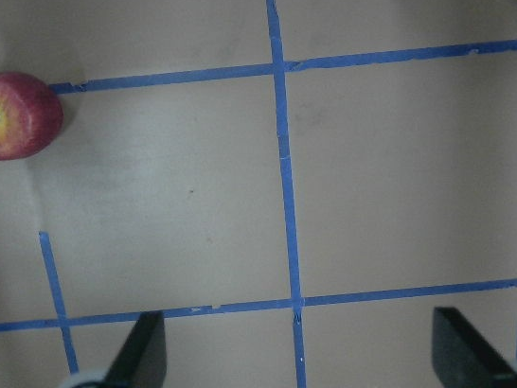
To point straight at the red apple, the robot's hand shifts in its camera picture up.
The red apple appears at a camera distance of 34.4 cm.
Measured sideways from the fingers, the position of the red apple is 21.1 cm to the left.
